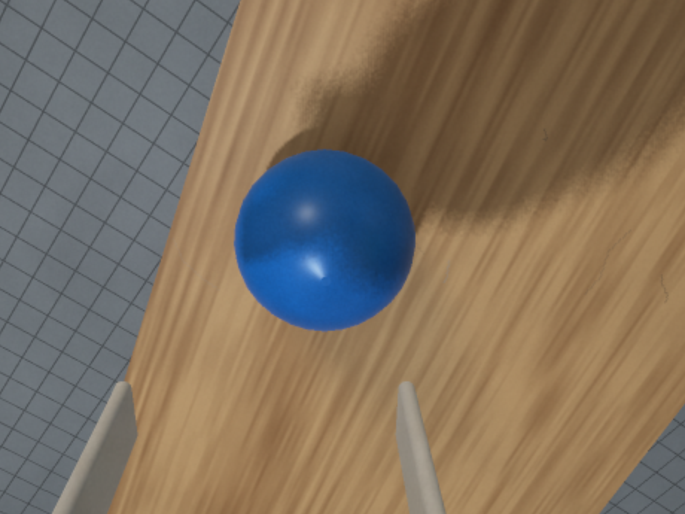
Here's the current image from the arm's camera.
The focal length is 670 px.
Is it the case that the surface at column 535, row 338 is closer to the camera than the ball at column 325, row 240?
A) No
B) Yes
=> A
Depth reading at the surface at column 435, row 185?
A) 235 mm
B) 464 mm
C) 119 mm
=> A
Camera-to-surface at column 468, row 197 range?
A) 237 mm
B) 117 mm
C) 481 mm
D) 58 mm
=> A
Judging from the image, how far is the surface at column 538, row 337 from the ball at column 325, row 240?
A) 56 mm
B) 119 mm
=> B
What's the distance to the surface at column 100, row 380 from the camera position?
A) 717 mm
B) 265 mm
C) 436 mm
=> B
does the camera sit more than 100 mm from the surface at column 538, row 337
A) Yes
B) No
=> A
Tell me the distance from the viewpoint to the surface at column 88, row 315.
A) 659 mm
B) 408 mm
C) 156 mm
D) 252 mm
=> D
